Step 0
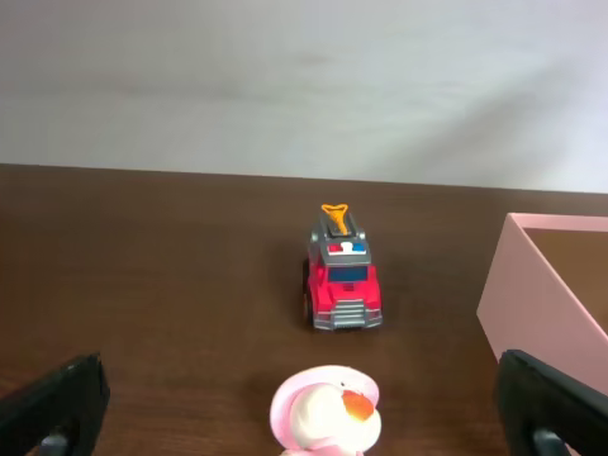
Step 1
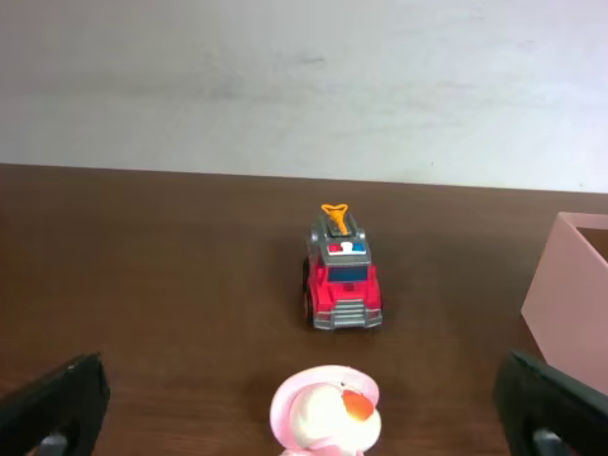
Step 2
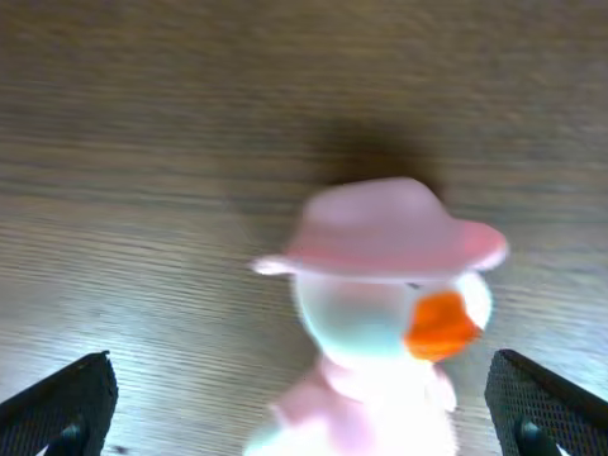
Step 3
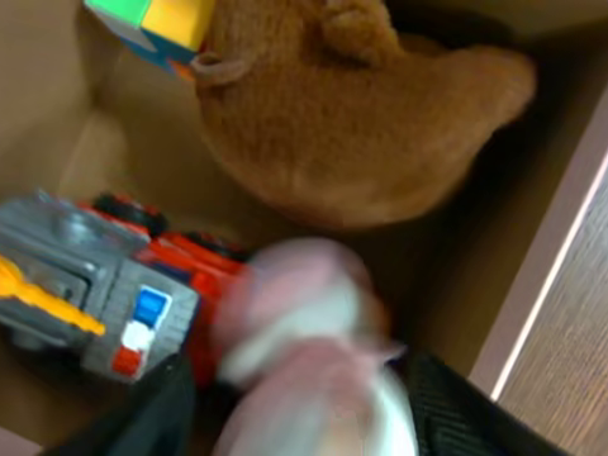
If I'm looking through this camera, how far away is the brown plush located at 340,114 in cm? 13.7 centimetres
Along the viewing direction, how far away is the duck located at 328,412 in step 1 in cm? 22.7 centimetres
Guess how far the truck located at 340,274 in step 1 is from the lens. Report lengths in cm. 33.1 centimetres
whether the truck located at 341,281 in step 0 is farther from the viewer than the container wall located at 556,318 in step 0 Yes
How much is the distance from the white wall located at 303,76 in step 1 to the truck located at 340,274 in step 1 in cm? 33.5 centimetres
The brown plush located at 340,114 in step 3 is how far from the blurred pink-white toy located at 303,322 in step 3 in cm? 7.2 centimetres
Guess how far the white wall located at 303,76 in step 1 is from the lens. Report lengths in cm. 55.9 centimetres
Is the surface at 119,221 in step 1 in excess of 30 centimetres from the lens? Yes
